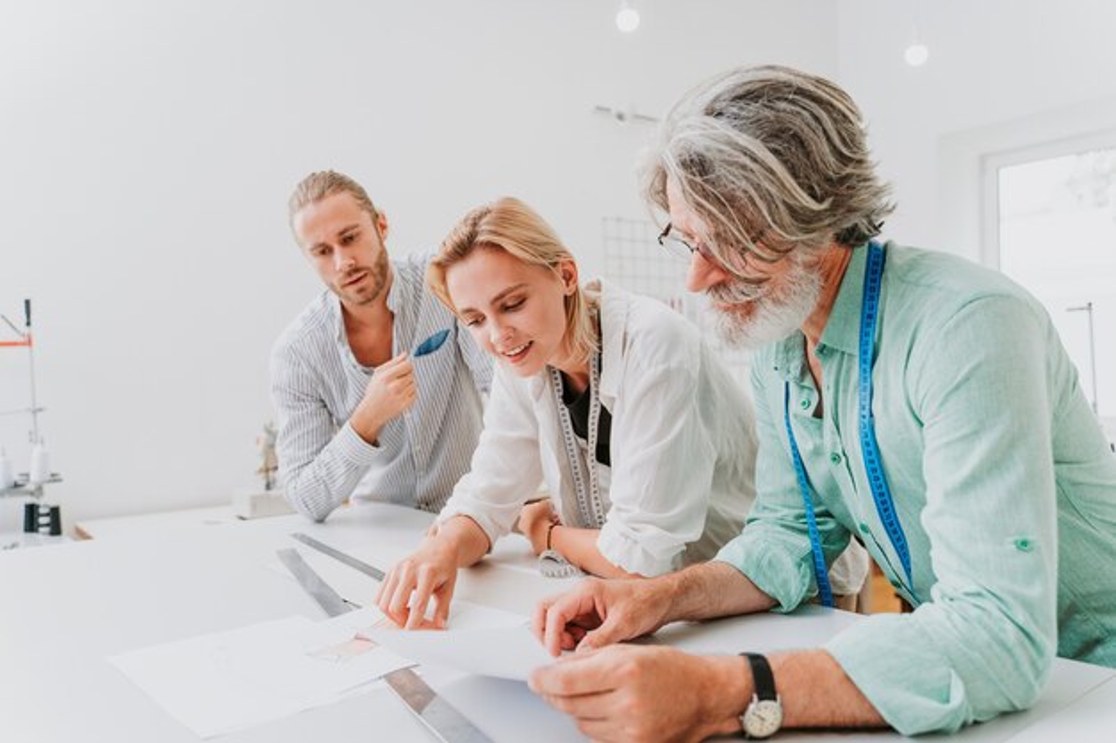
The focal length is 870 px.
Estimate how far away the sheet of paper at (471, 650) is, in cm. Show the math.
Opposite edges: (384, 648), (544, 649)
Real span ~ 15.4 cm
Span in the image = sqrt((544 - 384)**2 + (649 - 648)**2) = 160 px
Distance = focal length * real span / span in the image = 870 * 15.4 / 160 = 83.7 cm
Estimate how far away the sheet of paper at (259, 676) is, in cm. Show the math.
Opposite edges: (121, 674), (377, 617)
Real span ~ 29.6 cm
Span in the image = sqrt((377 - 121)**2 + (674 - 617)**2) = 262 px
Distance = focal length * real span / span in the image = 870 * 29.6 / 262 = 98.3 cm
